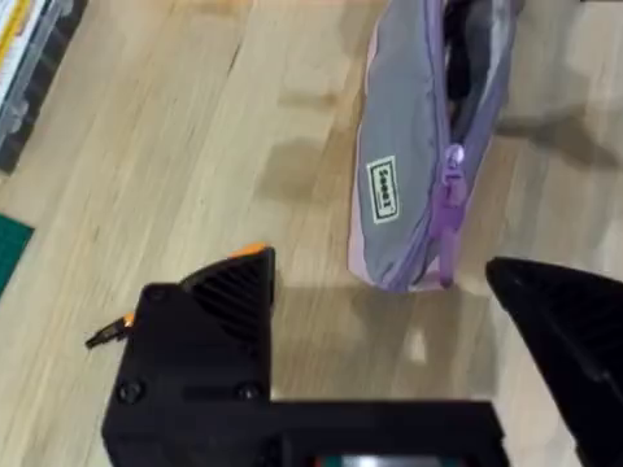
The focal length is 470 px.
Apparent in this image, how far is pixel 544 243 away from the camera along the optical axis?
34.7 cm

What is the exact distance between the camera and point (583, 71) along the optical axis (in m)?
0.375

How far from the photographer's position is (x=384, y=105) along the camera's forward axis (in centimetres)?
30.0

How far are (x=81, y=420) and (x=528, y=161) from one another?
37.1 cm

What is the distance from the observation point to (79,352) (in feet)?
1.078

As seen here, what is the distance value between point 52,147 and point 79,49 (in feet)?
0.284

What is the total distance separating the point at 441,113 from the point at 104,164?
0.251m

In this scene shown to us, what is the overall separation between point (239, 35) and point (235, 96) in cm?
5.4

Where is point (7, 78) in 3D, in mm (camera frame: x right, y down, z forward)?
(-225, -115, 334)

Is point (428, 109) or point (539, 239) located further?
point (539, 239)

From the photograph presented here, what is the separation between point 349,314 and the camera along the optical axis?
0.335 meters

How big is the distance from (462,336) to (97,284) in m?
0.263

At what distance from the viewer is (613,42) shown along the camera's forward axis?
381 mm

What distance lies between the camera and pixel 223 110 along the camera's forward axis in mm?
368

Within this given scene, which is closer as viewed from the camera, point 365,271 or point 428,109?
point 428,109

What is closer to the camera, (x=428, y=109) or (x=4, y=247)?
(x=428, y=109)

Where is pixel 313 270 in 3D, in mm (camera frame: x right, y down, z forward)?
(1, 27, 342)

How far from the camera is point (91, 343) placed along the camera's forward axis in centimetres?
32.4

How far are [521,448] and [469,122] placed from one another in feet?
0.697

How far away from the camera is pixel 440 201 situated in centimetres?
25.9

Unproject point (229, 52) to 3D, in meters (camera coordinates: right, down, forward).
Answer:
(-0.067, -0.146, 0.379)

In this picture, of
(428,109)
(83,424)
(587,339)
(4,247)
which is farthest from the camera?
(4,247)

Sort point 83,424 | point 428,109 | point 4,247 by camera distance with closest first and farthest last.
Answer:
point 428,109 < point 83,424 < point 4,247
